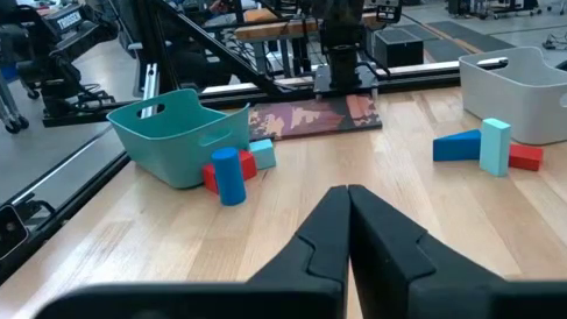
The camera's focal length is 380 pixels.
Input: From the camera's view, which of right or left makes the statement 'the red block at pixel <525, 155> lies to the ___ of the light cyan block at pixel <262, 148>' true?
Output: right
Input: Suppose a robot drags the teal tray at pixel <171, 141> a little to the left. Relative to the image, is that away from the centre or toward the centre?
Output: away from the centre
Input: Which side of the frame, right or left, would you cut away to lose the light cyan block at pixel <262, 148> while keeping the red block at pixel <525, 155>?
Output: left
